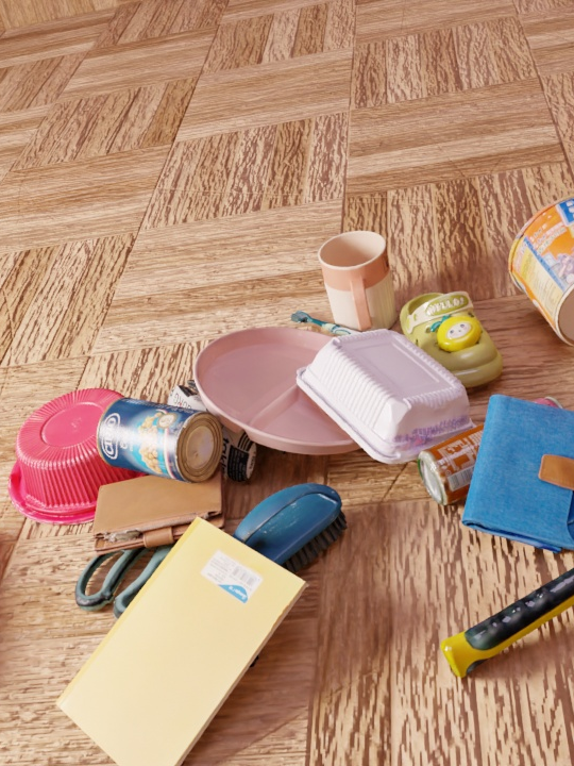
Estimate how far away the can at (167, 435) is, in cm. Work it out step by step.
Endpoints: (97, 428), (222, 453)
Physical span: about 13.0 cm
Span in the image = sqrt((222 - 97)^2 + (453 - 428)^2) = 127 px
Focal length: about 980 px
Distance from the camera = focal length * physical span / span in the image = 980 * 13.0 / 127 = 100.3 cm
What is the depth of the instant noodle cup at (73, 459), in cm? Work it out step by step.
Endpoints: (78, 389), (78, 523)
Physical span: about 15.0 cm
Span in the image = 523 - 389 = 134 px
Distance from the camera = focal length * physical span / span in the image = 980 * 15.0 / 134 = 109.7 cm
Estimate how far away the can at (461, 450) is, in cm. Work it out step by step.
Endpoints: (420, 475), (561, 407)
Physical span: about 15.2 cm
Span in the image = sqrt((561 - 420)^2 + (475 - 407)^2) = 157 px
Distance from the camera = focal length * physical span / span in the image = 980 * 15.2 / 157 = 94.9 cm
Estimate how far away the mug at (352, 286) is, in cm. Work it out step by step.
Endpoints: (348, 232), (366, 330)
Physical span: about 12.1 cm
Span in the image = sqrt((366 - 348)^2 + (330 - 232)^2) = 100 px
Distance from the camera = focal length * physical span / span in the image = 980 * 12.1 / 100 = 118.6 cm
